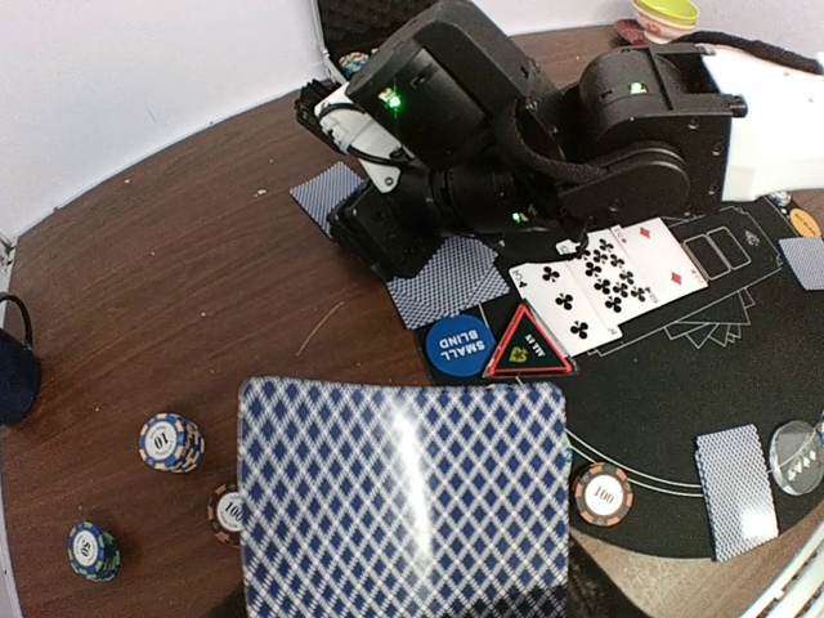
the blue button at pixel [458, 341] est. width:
4.8 cm.
